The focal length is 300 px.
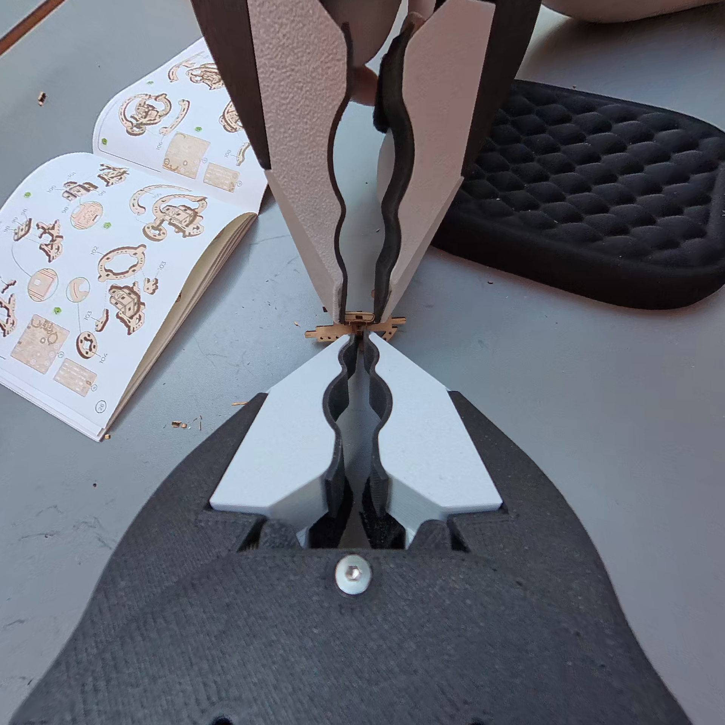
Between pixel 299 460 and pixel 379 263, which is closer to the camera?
pixel 299 460

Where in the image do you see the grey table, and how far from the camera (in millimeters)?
[549,431], 141 millimeters

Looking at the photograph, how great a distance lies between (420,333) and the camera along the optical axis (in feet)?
0.528

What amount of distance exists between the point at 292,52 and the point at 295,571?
122mm

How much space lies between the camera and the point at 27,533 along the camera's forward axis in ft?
0.464

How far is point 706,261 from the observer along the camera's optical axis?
0.142 metres

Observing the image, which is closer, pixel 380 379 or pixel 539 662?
pixel 539 662

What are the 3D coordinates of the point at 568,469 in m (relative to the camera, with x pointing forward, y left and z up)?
(0.136, -0.092, -0.048)

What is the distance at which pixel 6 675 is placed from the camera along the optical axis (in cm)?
12.5

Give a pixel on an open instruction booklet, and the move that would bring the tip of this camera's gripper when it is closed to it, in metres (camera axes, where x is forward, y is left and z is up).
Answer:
(98, 255), offset (0.020, 0.149, 0.047)

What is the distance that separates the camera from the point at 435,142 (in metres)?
0.099

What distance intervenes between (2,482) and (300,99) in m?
0.217

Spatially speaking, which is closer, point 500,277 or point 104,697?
point 104,697

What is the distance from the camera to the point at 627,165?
16.4cm

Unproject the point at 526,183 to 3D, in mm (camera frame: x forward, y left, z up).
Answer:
(167, -90, 98)

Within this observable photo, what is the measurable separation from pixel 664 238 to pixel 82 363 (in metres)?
0.302

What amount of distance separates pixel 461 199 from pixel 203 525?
18.0 cm

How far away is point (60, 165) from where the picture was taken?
0.197 metres

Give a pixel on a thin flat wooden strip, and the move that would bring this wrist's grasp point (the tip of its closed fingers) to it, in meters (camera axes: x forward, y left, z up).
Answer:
(325, 332), offset (0.003, 0.018, 0.001)

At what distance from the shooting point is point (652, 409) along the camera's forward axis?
141mm
